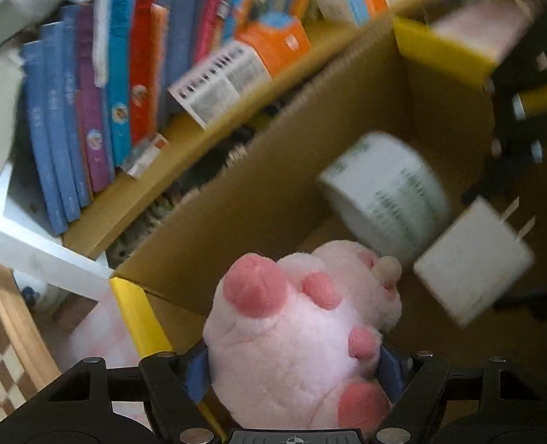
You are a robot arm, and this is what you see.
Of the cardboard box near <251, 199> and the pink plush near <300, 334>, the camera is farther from the cardboard box.
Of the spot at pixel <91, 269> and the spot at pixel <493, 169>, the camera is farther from the spot at pixel <91, 269>.
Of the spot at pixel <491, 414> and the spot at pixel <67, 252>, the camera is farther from the spot at pixel <67, 252>.
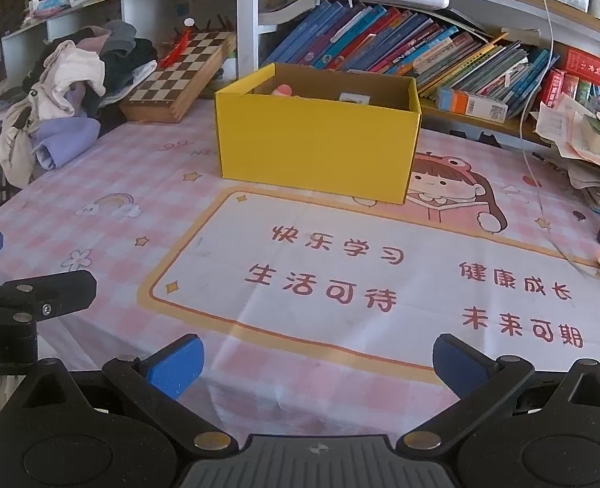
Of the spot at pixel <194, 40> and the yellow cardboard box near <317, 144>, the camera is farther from the spot at pixel <194, 40>.
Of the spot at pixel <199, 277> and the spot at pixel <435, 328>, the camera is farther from the spot at pixel <199, 277>.
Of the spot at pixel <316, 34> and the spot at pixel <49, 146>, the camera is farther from the spot at pixel <316, 34>.
